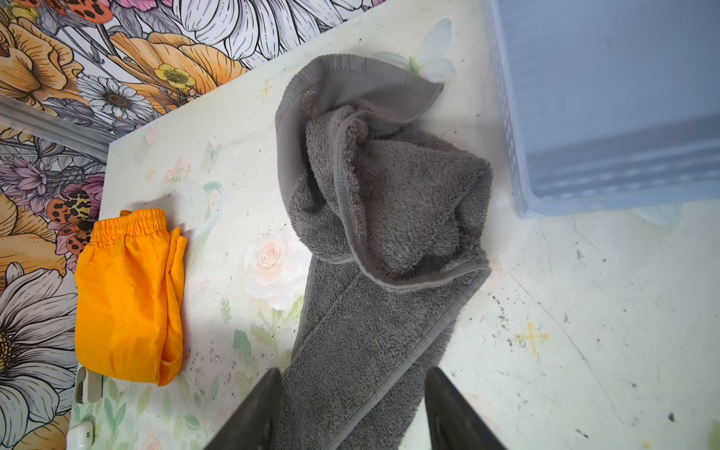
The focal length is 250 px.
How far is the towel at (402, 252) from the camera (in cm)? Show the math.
Real size: about 16.2 cm
Opposite edges: (312, 252), (485, 253)
Size in the image = sqrt((485 - 312)^2 + (253 - 252)^2) = 173 px
Distance = focal length * real size / size in the image = 250 * 16.2 / 173 = 23.4 cm
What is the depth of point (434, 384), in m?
0.082
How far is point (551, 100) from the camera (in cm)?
24.9
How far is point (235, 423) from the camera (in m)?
0.067
